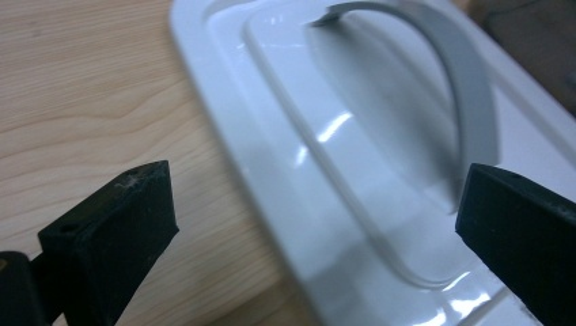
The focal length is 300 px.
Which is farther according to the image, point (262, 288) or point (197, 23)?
point (197, 23)

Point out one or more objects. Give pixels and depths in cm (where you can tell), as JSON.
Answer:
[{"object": "handle", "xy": [473, 86]}, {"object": "lid", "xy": [326, 169], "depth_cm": 14.3}]

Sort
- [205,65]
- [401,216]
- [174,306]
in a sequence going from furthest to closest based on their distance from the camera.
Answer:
[205,65] → [401,216] → [174,306]

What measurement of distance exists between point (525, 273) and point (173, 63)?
6.70 inches

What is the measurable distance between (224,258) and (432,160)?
0.112 m

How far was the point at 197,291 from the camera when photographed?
0.377ft

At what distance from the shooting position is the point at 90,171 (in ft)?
0.428

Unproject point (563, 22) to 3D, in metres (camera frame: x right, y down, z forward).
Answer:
(0.197, -0.101, 0.210)

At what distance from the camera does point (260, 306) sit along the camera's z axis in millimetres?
115

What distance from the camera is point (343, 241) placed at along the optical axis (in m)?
0.129

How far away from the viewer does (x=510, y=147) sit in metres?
0.159

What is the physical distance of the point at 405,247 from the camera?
0.426 ft

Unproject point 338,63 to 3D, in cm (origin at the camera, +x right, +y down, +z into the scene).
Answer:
(3.0, -5.9, 17.3)

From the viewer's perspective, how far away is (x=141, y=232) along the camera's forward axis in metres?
0.071

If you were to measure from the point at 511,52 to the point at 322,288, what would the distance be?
19.5 cm

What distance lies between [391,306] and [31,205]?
0.154 meters

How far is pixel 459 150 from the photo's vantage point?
147 mm

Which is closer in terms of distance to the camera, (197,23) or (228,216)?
(228,216)
